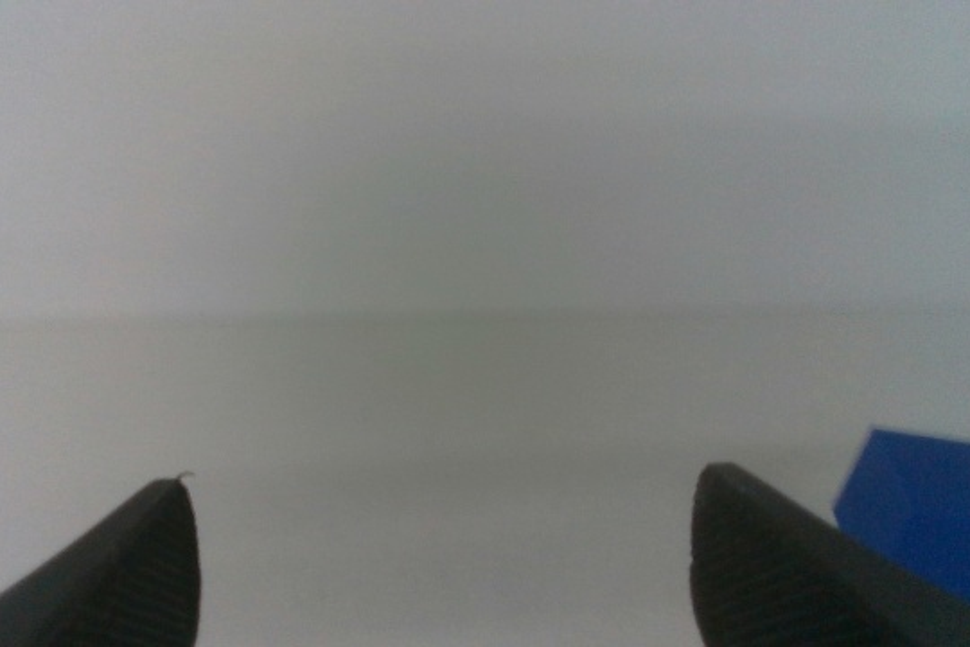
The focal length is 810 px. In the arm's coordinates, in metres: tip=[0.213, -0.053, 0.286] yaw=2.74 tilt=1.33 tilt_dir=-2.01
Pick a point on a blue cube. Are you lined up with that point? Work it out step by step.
Blue cube: pixel (920, 513)
Going straight down, the gripper lands: below the image
Error right in the image: about 0.214 m
Error up in the image: about 0.140 m
Image right, in the arm's axes = (cos(yaw), sin(yaw)) = (cos(2.74), sin(2.74)) = (-0.920, 0.391)
Image up, in the arm's axes = (-sin(yaw), cos(yaw)) = (-0.391, -0.920)
Move = error right * image right + error up * image up = 0.214 * (-0.920, 0.391) + 0.140 * (-0.391, -0.920) = (-0.252, -0.045) m
Target = tip + move = (0.213, -0.053) + (-0.252, -0.045) = (-0.039, -0.098) m
Distance to move = sqrt((-0.252)^2 + (-0.045)^2) = 0.256 m
Lined up (within 0.02 m)? 0.256 >= 0.02, so no
